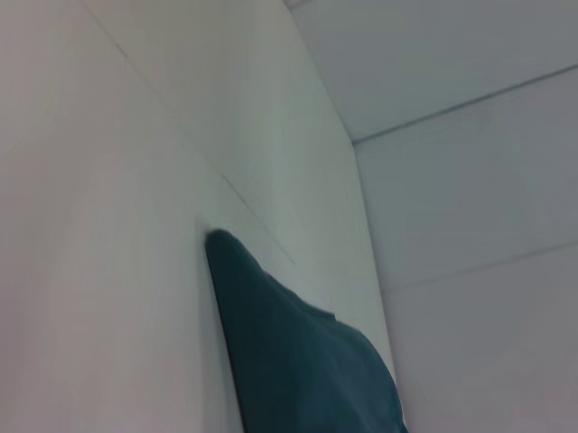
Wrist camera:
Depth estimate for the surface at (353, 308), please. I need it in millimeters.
760 millimeters
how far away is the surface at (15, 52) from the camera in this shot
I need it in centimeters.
25.7 centimeters
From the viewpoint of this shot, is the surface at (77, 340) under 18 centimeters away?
no
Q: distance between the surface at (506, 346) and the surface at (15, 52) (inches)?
32.2 inches
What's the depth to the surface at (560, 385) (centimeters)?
80.4 centimeters
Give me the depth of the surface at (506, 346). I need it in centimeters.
86.5 centimeters
